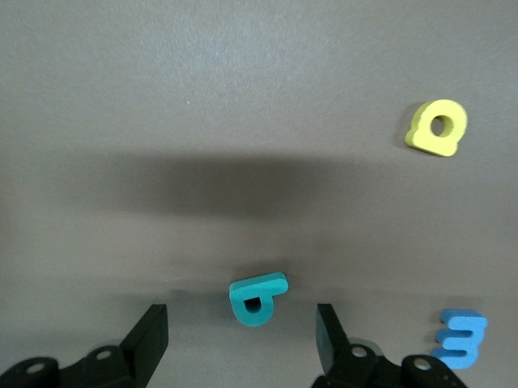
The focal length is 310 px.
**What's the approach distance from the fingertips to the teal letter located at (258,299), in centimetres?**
0.7 cm.

